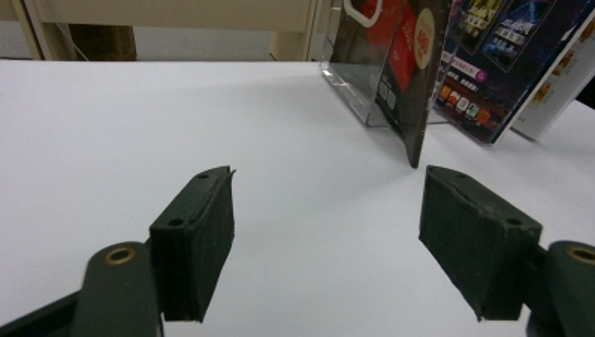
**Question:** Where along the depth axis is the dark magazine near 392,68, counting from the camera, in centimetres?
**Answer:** Around 32.2 centimetres.

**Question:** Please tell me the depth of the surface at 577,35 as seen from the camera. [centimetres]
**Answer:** Around 28.4 centimetres.

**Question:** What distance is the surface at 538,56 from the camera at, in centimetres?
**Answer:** Around 30.4 centimetres.

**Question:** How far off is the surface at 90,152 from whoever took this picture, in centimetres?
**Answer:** Around 26.4 centimetres.

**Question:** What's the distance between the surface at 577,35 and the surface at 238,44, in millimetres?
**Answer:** Around 2264 millimetres.

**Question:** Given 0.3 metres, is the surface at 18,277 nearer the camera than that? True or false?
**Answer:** True.

